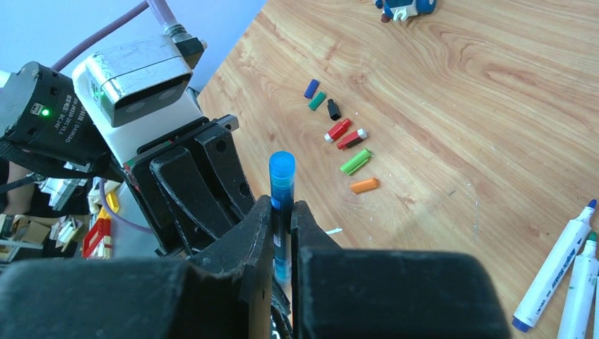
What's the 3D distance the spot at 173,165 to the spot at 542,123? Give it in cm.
30.7
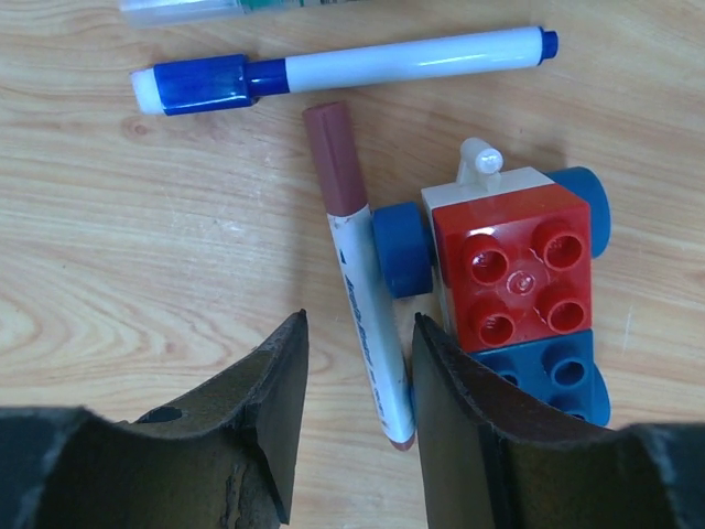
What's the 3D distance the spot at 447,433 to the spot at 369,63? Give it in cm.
9.2
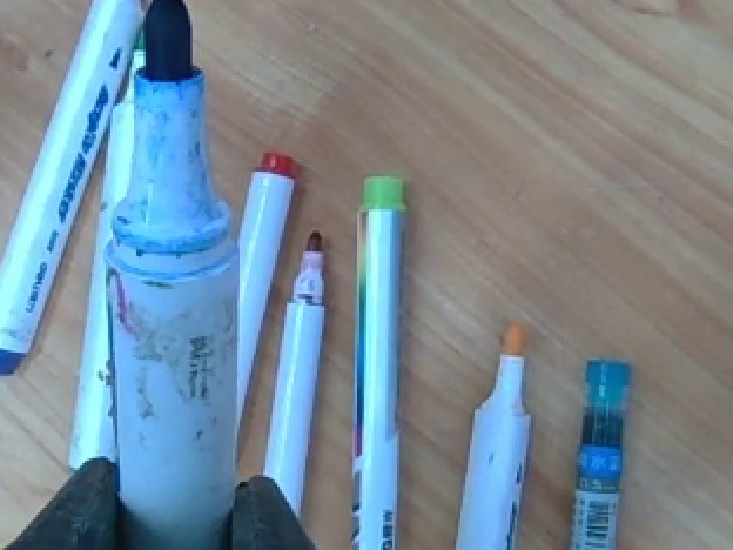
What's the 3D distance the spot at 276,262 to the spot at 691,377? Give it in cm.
10.0
